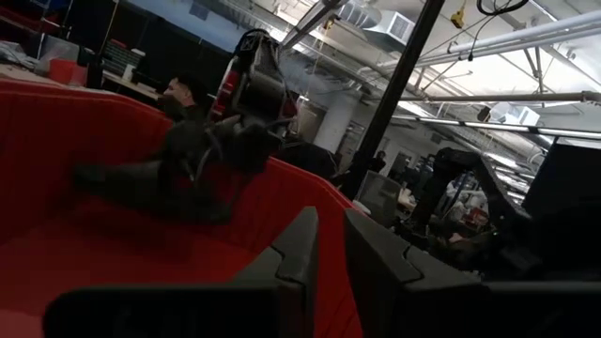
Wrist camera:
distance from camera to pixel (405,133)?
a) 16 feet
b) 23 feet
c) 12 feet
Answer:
a)
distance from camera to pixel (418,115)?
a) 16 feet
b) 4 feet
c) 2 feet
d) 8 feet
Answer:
a)
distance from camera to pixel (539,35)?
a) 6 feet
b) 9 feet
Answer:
b)
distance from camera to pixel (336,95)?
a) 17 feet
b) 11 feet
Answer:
a)
